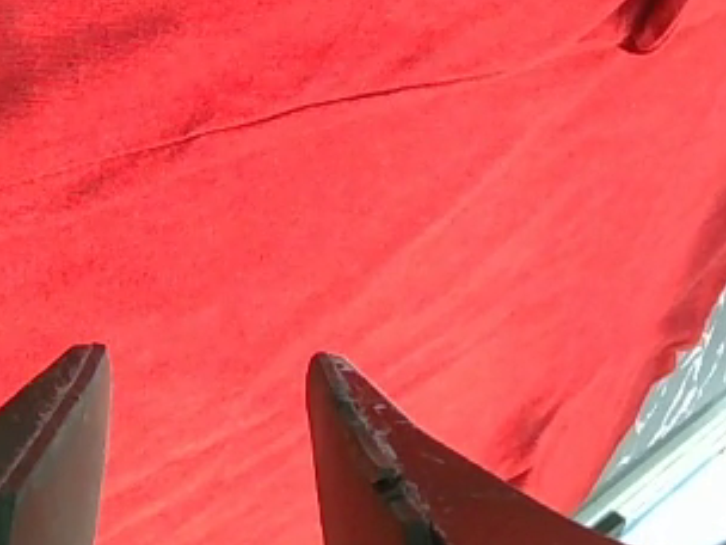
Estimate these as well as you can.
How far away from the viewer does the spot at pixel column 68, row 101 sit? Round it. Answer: 18 cm from the camera.
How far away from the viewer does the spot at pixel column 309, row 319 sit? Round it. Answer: 30 cm from the camera.
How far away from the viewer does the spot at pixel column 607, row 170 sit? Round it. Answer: 40 cm from the camera.
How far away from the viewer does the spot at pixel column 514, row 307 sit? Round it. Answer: 41 cm from the camera.
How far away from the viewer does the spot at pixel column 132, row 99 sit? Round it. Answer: 19 cm from the camera.
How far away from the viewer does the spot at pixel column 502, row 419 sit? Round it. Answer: 46 cm from the camera.
